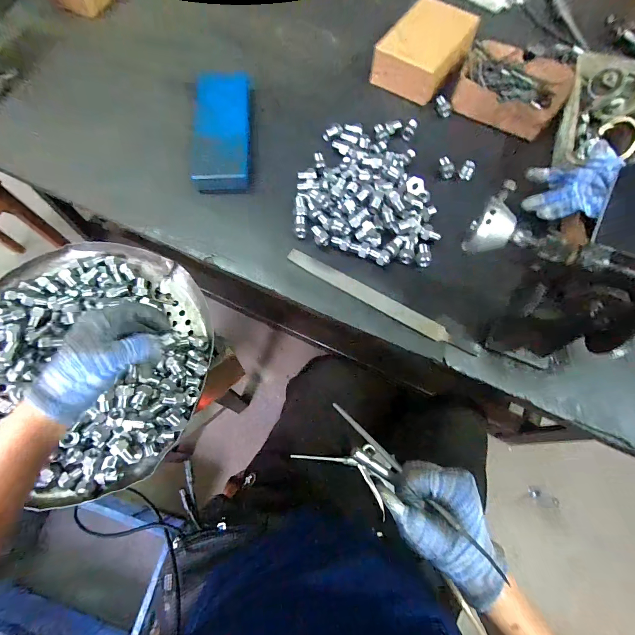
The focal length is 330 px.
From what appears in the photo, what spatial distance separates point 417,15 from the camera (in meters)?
0.652

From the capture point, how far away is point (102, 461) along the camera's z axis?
0.394 m

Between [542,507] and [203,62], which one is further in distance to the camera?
[542,507]

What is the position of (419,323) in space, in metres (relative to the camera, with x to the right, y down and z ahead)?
(0.143, 0.011, 0.469)

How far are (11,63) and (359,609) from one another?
39.67 inches

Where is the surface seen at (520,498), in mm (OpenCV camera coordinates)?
(605, 546, 974)

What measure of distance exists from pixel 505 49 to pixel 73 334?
2.618 ft

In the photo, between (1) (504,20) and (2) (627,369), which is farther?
(1) (504,20)

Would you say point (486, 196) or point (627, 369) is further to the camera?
point (486, 196)

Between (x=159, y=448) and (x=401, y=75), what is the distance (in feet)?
2.405

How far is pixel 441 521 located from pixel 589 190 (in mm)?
509

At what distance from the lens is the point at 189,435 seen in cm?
89.8

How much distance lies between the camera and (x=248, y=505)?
47.7 cm

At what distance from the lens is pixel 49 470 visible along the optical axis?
39.1cm

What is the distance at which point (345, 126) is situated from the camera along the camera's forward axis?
0.599 meters

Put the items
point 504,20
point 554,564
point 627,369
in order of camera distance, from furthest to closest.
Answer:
1. point 554,564
2. point 504,20
3. point 627,369

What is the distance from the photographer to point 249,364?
43.96 inches

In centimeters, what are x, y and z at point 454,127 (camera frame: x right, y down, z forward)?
(24.8, -34.2, 64.0)

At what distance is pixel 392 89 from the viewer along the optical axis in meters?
0.642

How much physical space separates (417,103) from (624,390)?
567mm

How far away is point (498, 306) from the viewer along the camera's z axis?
461 millimetres

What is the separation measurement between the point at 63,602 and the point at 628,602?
4.809ft

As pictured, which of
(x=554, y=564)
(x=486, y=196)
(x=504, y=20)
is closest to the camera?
(x=486, y=196)
